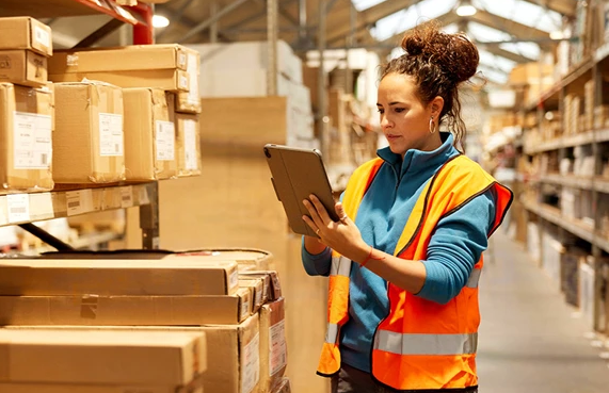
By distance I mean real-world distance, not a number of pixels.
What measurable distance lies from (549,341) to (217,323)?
4.66 metres

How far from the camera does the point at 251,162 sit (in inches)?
149

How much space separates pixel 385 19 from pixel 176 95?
1501cm

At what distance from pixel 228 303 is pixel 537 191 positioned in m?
9.81

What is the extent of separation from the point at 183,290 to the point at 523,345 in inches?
178

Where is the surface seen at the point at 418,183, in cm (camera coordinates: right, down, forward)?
(30, -3, 188)

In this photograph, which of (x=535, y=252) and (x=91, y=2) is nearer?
(x=91, y=2)

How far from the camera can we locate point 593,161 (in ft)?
19.5

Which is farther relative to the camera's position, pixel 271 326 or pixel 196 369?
pixel 271 326

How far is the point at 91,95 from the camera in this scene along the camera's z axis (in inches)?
70.3

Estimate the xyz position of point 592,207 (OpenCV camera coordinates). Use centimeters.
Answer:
(245, 9, 609)

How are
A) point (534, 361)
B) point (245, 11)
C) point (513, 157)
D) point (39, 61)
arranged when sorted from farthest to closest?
point (513, 157)
point (245, 11)
point (534, 361)
point (39, 61)

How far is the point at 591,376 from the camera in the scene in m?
4.67

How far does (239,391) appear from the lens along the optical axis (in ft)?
5.06

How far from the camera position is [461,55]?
6.32 ft

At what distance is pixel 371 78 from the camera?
33.0ft

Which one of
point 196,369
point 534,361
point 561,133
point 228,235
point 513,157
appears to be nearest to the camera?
point 196,369

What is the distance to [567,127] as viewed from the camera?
764 centimetres

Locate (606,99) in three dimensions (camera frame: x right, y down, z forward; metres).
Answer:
(2.64, -0.85, 6.26)

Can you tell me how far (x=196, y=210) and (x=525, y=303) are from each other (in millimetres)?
4433

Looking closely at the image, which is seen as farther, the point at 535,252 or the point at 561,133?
the point at 535,252

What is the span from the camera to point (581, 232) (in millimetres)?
6293

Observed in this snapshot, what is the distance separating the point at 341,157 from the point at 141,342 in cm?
556
